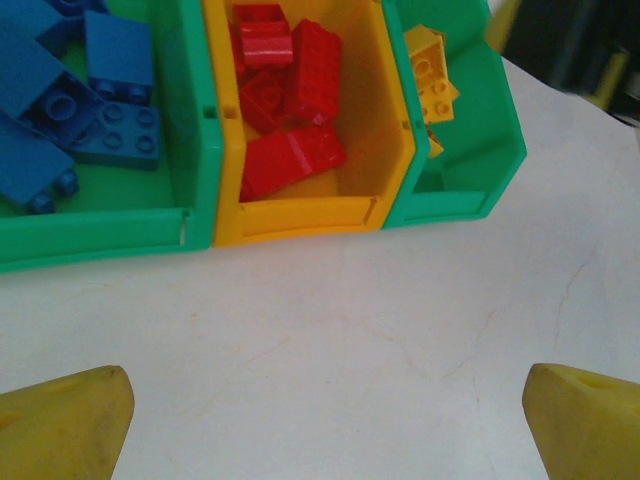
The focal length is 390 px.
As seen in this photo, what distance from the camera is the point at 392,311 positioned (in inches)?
12.16

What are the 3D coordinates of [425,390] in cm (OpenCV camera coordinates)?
(8.3, 11.9, 31.0)

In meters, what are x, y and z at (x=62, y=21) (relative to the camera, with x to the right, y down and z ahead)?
(-0.132, -0.111, 0.199)

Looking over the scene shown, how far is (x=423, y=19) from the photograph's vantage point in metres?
0.333

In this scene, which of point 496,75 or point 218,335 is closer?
point 218,335

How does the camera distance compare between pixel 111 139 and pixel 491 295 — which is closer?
pixel 111 139

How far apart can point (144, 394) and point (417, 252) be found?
22.8 centimetres

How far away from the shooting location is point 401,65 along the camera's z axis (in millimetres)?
251

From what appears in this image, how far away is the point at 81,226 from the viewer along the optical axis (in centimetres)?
17.5

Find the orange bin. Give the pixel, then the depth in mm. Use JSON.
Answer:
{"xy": [301, 215], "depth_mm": 235}

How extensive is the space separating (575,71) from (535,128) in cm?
32.6

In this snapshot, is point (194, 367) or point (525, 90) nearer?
point (194, 367)

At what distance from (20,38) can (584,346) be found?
1.767 ft

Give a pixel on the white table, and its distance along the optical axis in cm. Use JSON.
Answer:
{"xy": [330, 320], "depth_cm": 28.0}

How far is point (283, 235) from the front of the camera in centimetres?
23.7

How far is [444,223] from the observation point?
1.174ft

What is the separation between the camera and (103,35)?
0.671 feet

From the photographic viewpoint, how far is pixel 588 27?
17.3 cm

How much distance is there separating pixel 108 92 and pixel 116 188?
5.2cm
